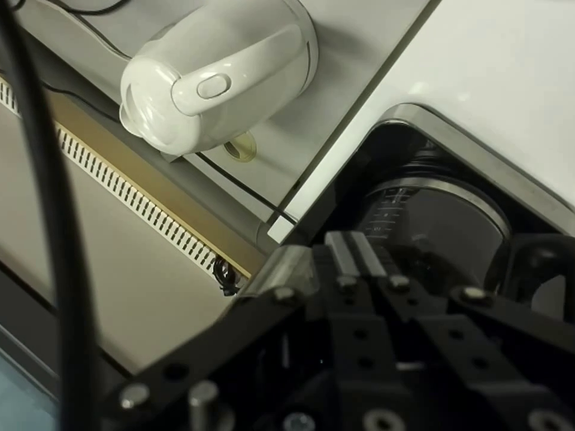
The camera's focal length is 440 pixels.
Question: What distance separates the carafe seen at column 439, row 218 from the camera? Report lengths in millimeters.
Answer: 333

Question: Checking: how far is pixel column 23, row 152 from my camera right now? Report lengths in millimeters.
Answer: 698

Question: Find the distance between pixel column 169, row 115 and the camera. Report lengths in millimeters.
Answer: 428

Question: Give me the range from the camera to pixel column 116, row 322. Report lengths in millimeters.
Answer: 597

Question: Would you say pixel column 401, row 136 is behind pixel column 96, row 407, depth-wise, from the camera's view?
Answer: Yes

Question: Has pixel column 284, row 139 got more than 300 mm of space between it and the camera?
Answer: Yes

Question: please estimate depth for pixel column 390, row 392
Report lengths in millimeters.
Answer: 78

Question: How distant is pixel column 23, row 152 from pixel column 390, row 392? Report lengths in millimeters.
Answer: 777

